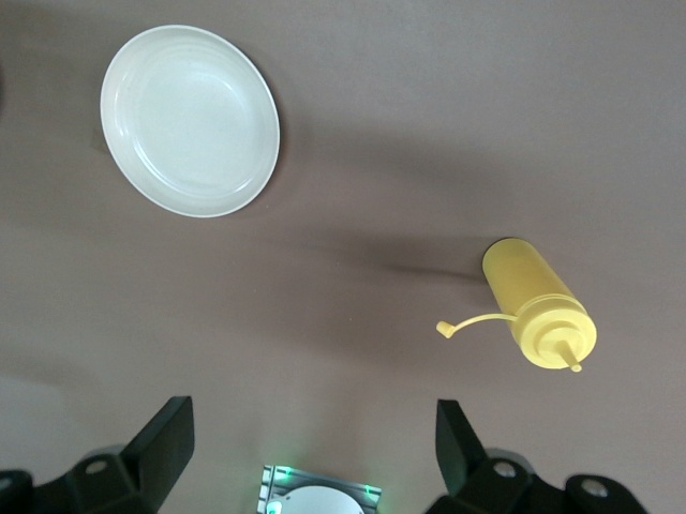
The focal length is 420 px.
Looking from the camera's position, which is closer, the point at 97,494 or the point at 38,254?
the point at 97,494

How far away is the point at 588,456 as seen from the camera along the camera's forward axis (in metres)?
0.60

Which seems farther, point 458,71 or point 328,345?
point 328,345

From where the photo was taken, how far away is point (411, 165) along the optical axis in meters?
0.46

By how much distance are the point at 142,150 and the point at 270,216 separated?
16.4 cm

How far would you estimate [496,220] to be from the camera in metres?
0.47

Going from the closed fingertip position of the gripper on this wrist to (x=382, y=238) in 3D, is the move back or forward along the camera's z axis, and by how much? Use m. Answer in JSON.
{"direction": "forward", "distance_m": 0.334}

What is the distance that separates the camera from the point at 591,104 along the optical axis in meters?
0.42

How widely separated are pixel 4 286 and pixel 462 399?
2.192 ft

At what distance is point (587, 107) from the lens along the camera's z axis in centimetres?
42.0

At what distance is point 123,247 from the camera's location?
0.54 metres

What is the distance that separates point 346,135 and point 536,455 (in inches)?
21.17

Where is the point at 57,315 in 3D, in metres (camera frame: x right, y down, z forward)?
(-0.417, 0.082, 0.594)

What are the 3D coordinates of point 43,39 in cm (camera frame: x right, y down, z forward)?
(-32.7, -23.8, 44.6)

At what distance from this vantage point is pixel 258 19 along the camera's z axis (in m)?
0.42

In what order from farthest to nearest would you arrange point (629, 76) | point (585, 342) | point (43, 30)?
point (43, 30)
point (629, 76)
point (585, 342)

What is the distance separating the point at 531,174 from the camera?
1.481 ft

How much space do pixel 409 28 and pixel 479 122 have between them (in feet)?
0.39

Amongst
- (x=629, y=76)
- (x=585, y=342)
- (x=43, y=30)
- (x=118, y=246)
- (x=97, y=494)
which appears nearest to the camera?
(x=97, y=494)

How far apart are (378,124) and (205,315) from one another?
342 millimetres

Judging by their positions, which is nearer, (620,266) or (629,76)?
(629,76)

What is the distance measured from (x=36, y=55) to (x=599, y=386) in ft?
2.61

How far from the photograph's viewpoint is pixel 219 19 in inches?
16.60

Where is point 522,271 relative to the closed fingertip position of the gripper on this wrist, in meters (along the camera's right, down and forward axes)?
(0.184, -0.047, 0.240)

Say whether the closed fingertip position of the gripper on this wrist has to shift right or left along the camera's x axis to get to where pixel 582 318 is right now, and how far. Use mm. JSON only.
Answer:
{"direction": "right", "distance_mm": 205}

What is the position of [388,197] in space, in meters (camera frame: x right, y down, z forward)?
(0.049, -0.070, 0.477)

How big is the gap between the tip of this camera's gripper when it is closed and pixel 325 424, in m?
0.50
